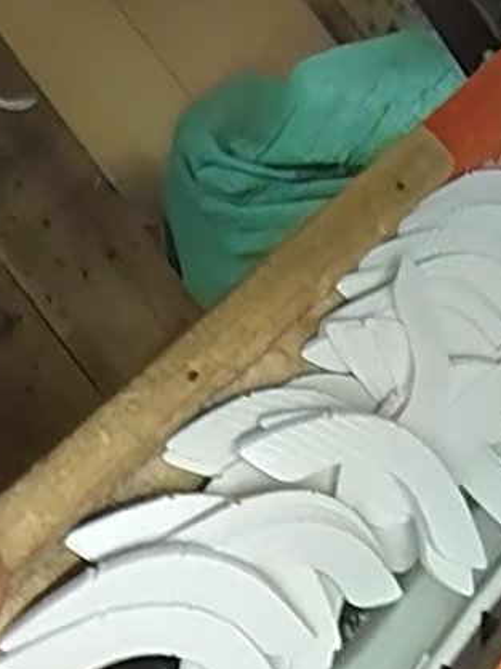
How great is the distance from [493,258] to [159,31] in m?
1.207

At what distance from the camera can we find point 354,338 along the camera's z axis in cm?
56.1

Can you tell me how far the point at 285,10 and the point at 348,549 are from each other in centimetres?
147.8

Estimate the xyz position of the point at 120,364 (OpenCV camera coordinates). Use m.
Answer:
(-0.207, 0.047, 1.447)

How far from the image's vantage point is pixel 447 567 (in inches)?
21.45

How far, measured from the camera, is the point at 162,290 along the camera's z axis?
1494 millimetres

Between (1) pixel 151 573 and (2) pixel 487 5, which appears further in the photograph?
(2) pixel 487 5

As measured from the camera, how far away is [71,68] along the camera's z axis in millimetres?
1632

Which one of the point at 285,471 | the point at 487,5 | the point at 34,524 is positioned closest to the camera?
the point at 34,524

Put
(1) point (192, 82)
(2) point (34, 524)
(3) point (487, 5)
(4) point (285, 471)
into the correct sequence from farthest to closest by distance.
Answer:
1. (1) point (192, 82)
2. (3) point (487, 5)
3. (4) point (285, 471)
4. (2) point (34, 524)

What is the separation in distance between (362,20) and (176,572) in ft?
4.855

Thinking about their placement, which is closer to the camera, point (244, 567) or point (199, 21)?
point (244, 567)

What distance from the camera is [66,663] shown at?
468 mm

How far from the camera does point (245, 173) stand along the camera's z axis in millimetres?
1162

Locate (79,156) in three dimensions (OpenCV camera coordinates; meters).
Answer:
(-0.280, -0.293, 1.471)

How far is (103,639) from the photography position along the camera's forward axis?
18.53 inches

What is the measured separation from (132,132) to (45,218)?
0.326 meters

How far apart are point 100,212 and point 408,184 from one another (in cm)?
98.0

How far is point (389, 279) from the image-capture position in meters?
0.582

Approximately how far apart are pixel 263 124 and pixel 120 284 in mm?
423

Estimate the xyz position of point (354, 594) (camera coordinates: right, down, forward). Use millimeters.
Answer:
(62, 155, 535)

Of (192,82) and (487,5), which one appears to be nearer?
(487,5)

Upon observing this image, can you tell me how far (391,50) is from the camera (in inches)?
37.68
